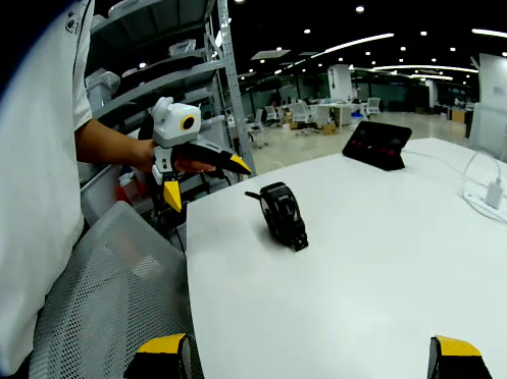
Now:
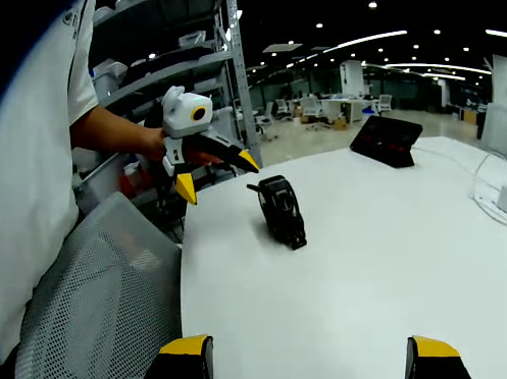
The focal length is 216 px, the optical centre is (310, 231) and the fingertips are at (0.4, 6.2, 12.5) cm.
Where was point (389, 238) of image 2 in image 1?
[384, 238]
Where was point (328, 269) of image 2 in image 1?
[330, 268]
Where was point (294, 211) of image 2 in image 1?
[295, 215]
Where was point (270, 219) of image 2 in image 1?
[273, 224]
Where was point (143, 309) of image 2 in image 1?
[151, 315]
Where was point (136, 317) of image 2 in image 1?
[144, 323]
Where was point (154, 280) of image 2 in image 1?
[159, 287]
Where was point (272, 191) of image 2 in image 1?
[275, 197]
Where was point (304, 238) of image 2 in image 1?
[305, 240]
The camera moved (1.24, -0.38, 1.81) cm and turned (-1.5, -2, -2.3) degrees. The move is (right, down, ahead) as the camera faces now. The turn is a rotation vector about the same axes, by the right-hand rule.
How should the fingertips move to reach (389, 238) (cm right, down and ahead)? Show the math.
In image 1: (384, 238)
Lens distortion: small
With the camera's turn undone = (384, 238) rotated by (1.5, 2, 2.3) degrees = (392, 236)
Shift in x = 392 - 389 = 3 px, too small to triangulate
Estimated depth: about 30.3 cm
Right of the camera: about 11.6 cm
Down from the camera: about 1.0 cm
From the fingertips = (right, down, depth) - fingertips = (11.6, 1.0, 30.3) - (0.4, 6.2, 12.5) = (11.2, -5.2, 17.8) cm
Is that point where the fingertips would close? no
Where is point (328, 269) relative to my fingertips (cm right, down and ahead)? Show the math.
In image 1: (330, 268)
Lens distortion: small
With the camera's turn undone = (330, 268) rotated by (1.5, 2, 2.3) degrees = (336, 263)
Shift in x = 336 - 328 = 8 px, too small to triangulate
Estimated depth: about 26.9 cm
Right of the camera: about 2.4 cm
Down from the camera: about 4.7 cm
From the fingertips = (right, down, depth) - fingertips = (2.4, 4.7, 26.9) - (0.4, 6.2, 12.5) = (2.0, -1.5, 14.4) cm
Is that point where the fingertips would close? no
